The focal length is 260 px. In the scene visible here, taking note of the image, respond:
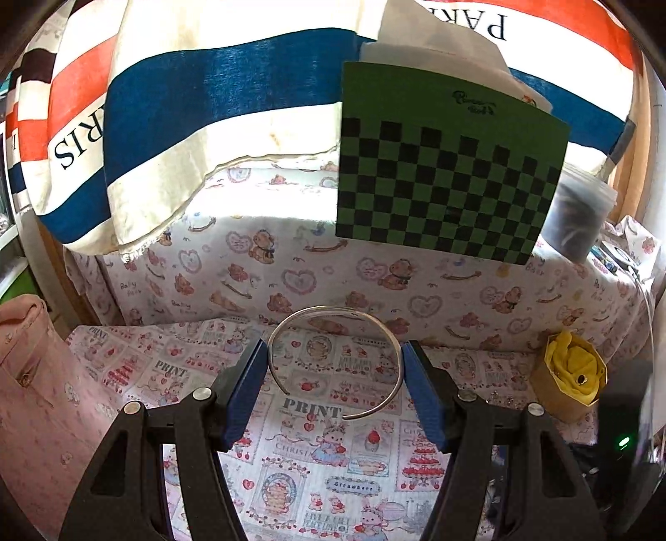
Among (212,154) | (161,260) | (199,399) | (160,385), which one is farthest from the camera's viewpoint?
(161,260)

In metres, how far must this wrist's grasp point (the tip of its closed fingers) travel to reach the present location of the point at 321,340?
0.158

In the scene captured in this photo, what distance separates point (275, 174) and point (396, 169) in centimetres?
19.6

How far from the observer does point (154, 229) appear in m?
0.130

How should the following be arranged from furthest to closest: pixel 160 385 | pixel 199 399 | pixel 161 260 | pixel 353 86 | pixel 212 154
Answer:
pixel 161 260 > pixel 160 385 > pixel 212 154 > pixel 353 86 > pixel 199 399

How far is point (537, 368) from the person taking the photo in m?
0.223

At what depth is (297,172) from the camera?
0.298m

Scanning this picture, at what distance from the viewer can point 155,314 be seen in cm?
33.4

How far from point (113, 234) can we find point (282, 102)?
153 mm

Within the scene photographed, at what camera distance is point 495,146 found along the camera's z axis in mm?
127

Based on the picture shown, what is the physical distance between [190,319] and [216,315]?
0.051m

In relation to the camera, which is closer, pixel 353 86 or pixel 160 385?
pixel 353 86

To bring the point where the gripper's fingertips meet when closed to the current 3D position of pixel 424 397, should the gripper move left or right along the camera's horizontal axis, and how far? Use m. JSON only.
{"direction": "right", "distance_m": 0.034}

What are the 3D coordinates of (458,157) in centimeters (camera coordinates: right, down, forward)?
(8.3, -7.9, 14.0)

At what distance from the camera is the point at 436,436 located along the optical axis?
6.5cm

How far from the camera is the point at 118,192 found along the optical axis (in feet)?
0.348

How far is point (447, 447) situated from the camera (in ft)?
0.194

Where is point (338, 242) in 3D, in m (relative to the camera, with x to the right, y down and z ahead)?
(0.006, -0.031, 0.222)

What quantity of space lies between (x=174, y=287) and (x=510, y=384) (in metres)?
0.436

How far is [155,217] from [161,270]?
18.9cm

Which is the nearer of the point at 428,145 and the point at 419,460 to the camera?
the point at 428,145

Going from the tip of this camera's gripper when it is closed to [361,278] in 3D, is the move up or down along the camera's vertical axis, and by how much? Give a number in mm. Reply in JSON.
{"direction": "up", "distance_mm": 35}

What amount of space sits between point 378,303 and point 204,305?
217mm

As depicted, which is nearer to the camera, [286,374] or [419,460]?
[419,460]

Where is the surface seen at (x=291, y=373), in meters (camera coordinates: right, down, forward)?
(-0.041, 0.097, 0.246)

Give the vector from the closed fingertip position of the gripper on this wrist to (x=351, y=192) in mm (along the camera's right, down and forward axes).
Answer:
(14, -94, 40)

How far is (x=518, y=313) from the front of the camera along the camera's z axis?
9.13 inches
